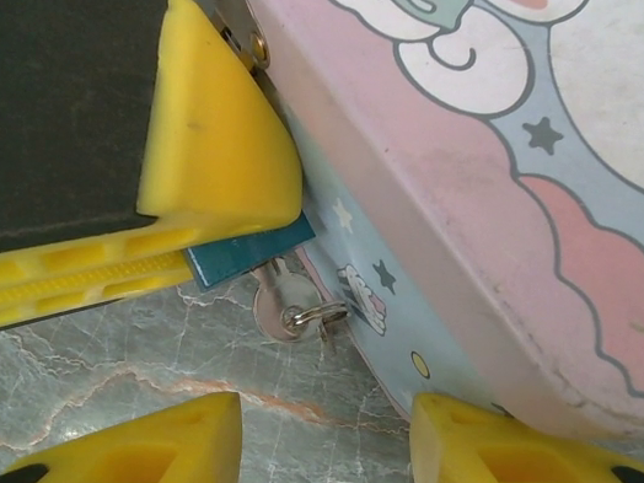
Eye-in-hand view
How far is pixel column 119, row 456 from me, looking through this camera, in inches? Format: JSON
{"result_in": 2.9}

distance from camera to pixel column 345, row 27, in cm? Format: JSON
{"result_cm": 7.0}

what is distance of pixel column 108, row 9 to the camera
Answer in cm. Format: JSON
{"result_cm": 6.2}

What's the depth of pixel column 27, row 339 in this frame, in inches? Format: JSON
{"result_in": 7.0}

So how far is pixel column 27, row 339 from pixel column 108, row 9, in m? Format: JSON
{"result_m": 0.158}

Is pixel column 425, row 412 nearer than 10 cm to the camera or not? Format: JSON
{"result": true}

